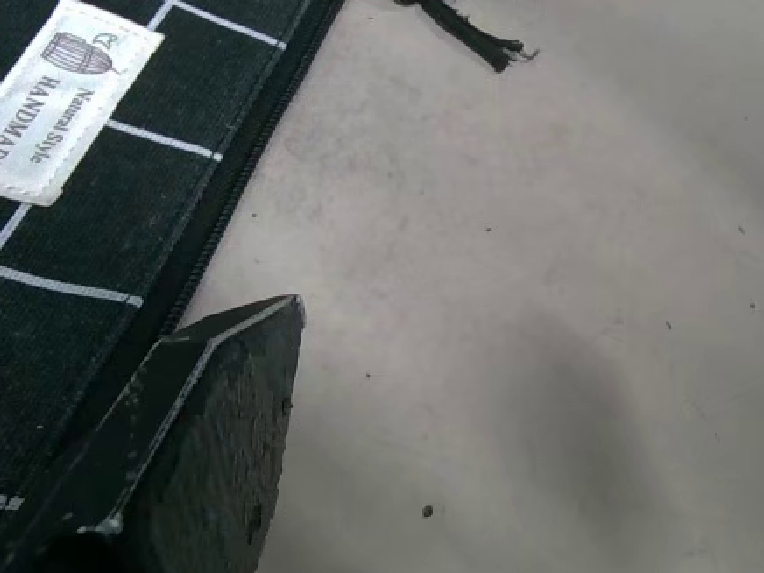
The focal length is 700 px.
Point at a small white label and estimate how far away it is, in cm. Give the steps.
Location: (46, 113)
Edge pixels: (7, 76), (94, 134)
Apparent size = sqrt((94 - 7)**2 + (134 - 76)**2) = 105 px
True size ~ 2.2 cm
Distance from the camera = focal length * true size / apparent size = 700 * 2.2 / 105 = 14.7 cm
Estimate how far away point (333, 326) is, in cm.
14.1
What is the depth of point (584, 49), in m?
0.204
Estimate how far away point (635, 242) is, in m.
0.170
